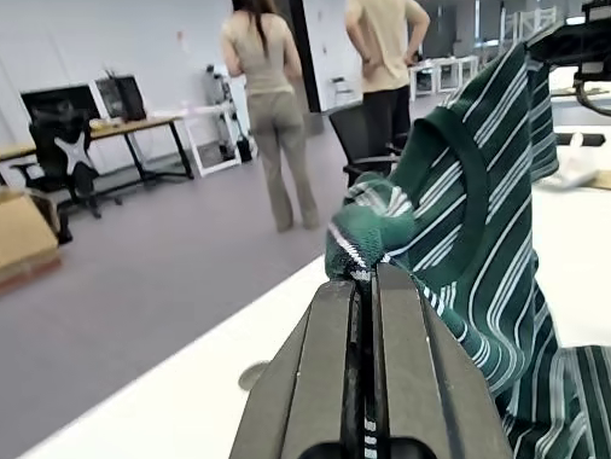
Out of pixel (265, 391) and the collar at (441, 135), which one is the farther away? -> The collar at (441, 135).
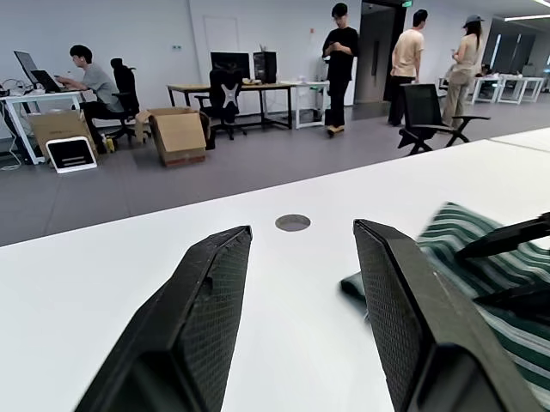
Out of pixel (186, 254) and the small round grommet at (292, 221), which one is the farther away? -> The small round grommet at (292, 221).
